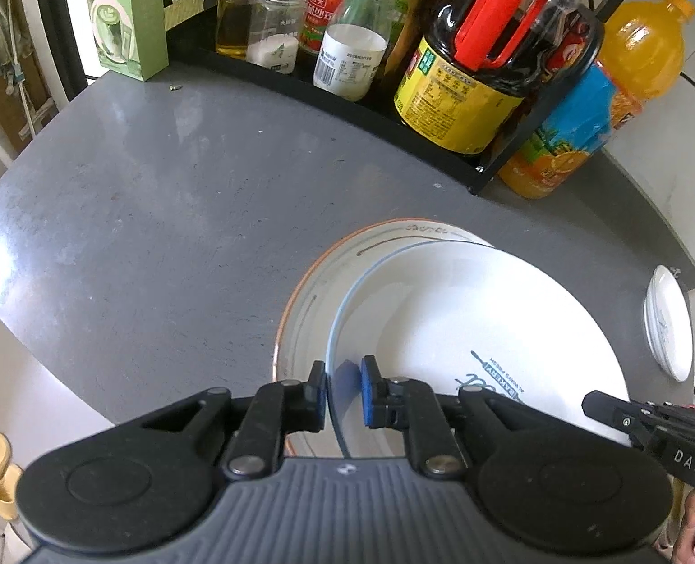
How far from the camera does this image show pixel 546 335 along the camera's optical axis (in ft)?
0.652

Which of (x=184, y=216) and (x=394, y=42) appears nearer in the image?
(x=184, y=216)

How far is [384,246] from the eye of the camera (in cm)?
19.6

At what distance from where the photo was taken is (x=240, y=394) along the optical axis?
0.630ft

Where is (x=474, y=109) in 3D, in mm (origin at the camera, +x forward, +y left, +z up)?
(228, -101, 138)

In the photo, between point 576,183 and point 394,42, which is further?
point 576,183

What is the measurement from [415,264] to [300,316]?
7.0 centimetres

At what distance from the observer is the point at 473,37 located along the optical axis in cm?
17.9

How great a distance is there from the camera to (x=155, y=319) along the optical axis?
0.633 feet

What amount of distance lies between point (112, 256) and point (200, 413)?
0.185 metres

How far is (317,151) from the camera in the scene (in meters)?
0.271

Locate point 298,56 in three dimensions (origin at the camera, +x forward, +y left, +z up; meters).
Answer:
(0.289, 0.051, 0.236)

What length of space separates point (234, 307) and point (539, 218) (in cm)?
31.7

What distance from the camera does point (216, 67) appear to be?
0.275 metres

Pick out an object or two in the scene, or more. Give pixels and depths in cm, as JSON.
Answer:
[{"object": "counter", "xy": [146, 189], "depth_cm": 22.0}, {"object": "orange-rimmed plate", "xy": [313, 279], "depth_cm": 18.1}, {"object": "white plate", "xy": [462, 329], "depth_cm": 19.8}]

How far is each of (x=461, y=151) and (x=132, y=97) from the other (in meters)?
0.325

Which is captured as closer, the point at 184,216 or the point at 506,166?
the point at 184,216

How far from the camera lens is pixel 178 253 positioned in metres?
0.212
